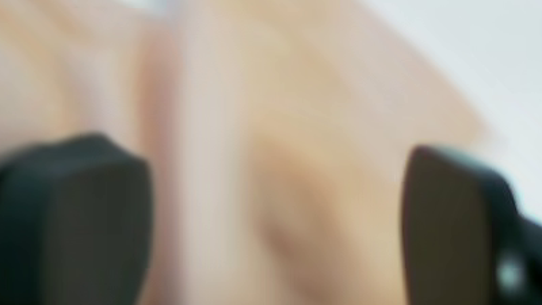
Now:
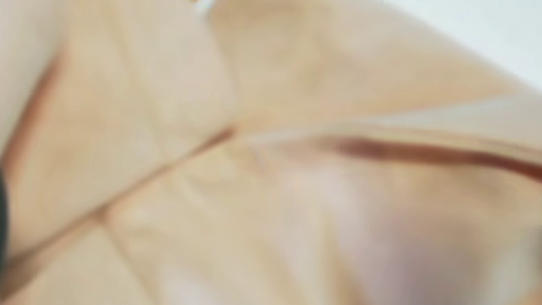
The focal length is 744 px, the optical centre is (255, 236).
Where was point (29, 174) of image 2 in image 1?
out of view
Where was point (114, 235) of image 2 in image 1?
out of view
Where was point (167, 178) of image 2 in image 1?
out of view
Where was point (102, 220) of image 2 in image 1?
out of view
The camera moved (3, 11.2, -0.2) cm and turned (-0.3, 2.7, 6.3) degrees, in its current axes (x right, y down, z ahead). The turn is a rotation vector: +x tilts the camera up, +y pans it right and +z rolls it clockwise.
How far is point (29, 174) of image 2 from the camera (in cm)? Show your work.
Match in image 1: out of view, so can't triangulate
Depth by eye: about 12.8 cm
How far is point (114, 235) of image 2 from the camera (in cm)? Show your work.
Match in image 1: out of view, so can't triangulate
Depth by eye: about 13.3 cm
